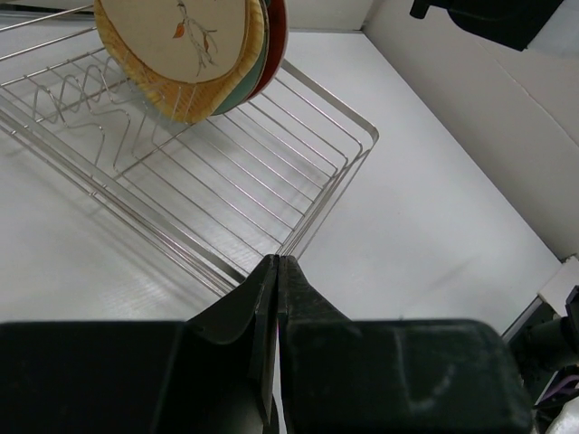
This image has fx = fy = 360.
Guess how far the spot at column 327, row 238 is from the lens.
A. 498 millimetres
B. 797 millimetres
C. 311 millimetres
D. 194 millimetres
A

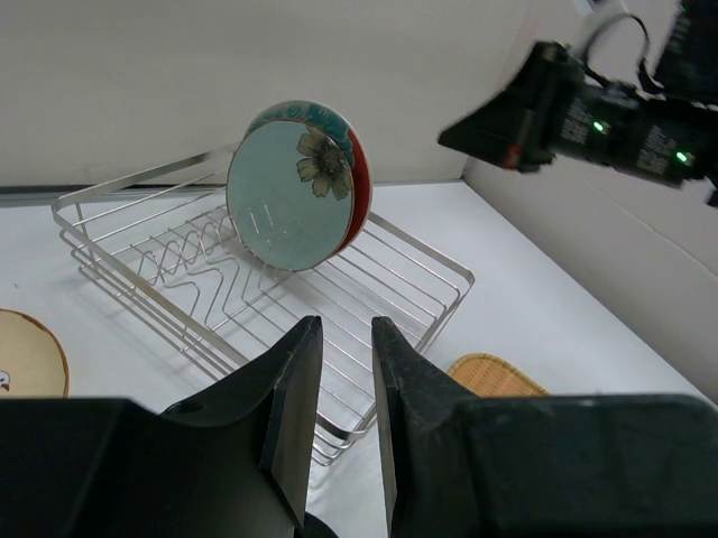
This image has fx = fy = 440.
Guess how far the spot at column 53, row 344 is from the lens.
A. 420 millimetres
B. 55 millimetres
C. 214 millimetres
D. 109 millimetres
A

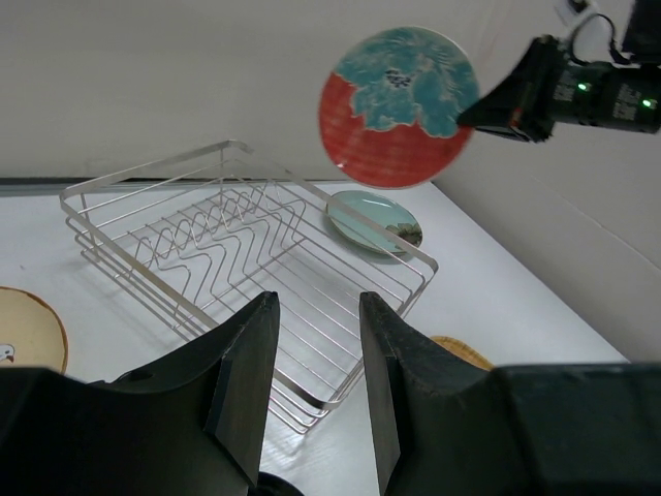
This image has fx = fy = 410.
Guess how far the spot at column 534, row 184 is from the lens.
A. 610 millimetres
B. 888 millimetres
B

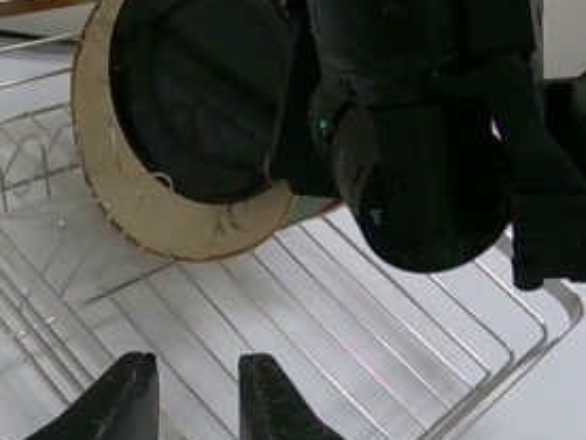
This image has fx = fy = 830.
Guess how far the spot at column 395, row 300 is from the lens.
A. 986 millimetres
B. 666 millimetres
B

